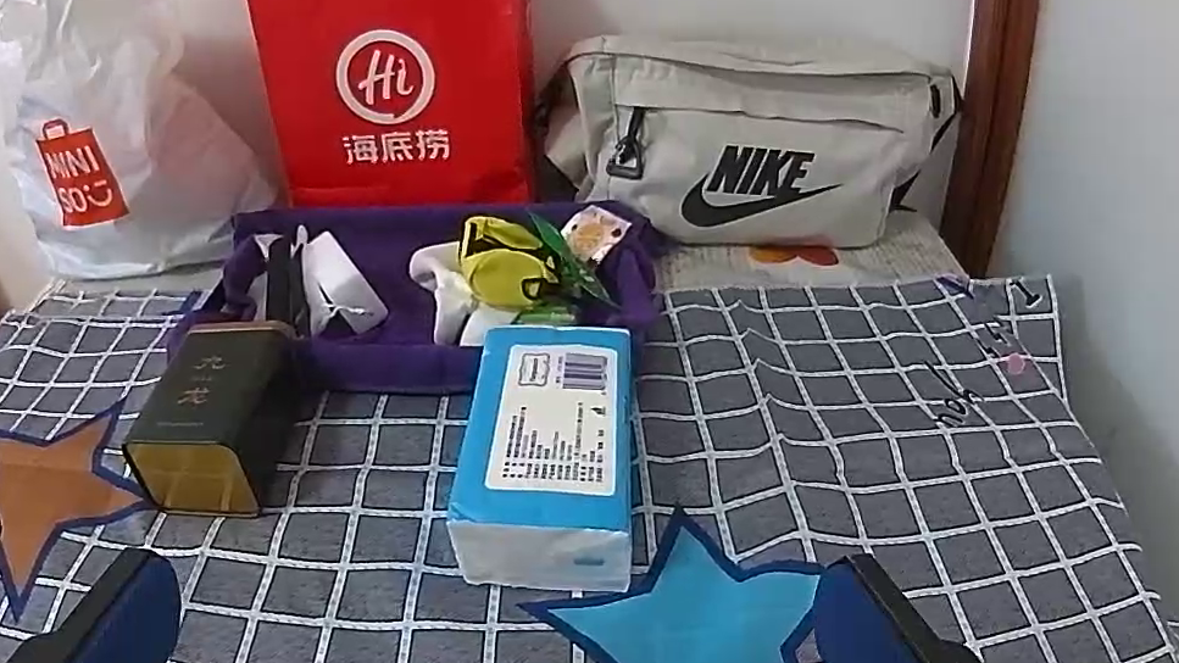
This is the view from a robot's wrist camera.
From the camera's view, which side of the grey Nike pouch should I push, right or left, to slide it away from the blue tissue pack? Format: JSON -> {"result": "left"}
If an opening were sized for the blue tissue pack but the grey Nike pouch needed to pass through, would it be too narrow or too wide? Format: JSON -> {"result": "too narrow"}
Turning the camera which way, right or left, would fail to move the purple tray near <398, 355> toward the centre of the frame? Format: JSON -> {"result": "right"}
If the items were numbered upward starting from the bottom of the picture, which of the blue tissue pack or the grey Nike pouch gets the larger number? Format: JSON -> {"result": "the grey Nike pouch"}
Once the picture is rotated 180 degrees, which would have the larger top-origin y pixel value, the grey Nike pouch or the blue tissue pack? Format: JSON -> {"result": "the grey Nike pouch"}
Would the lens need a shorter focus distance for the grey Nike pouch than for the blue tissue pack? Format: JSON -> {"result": "no"}
